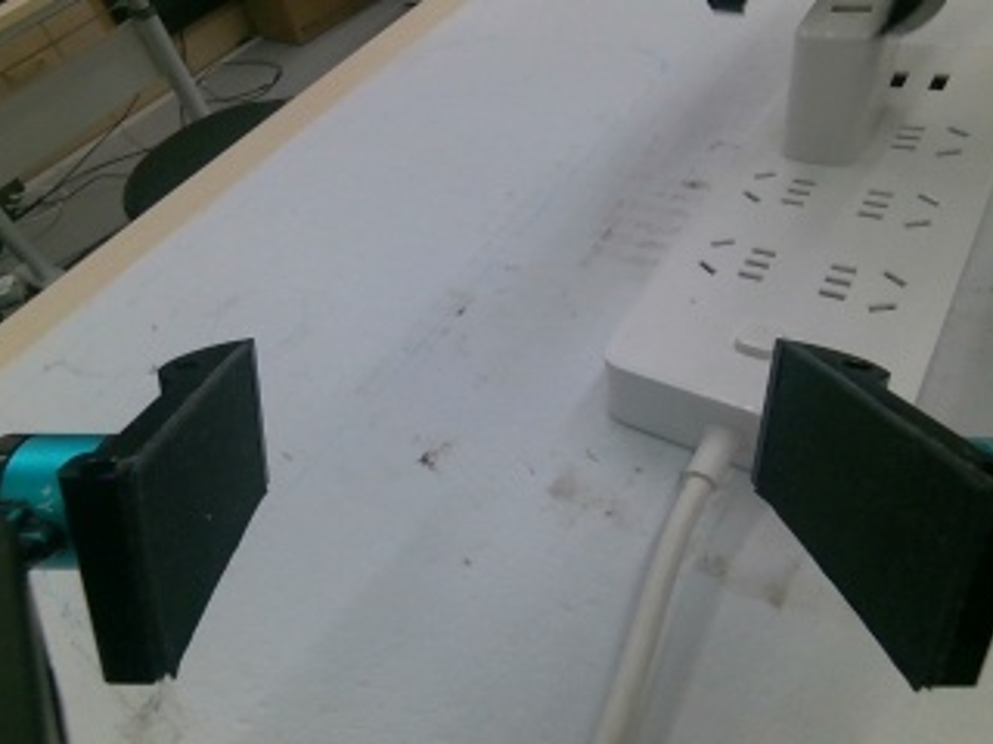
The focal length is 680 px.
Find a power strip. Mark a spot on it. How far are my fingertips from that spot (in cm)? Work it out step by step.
Where the fingertips would meet: at (507, 416), depth ≈ 11.4 cm
Power strip: at (817, 258), depth ≈ 22.3 cm
Ahead = object depth - fingertip depth = 22.3 - 11.4 = 10.9 cm
Right of the fingertips ≈ 11.3 cm
Down from the fingertips ≈ -4.5 cm
Straight-line distance = √(ahead² + right² + down²) = √(10.9² + 11.3² + (-4.5)²) = 16.3 cm
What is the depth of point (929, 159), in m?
0.242
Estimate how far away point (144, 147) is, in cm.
210.8
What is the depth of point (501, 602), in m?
0.204
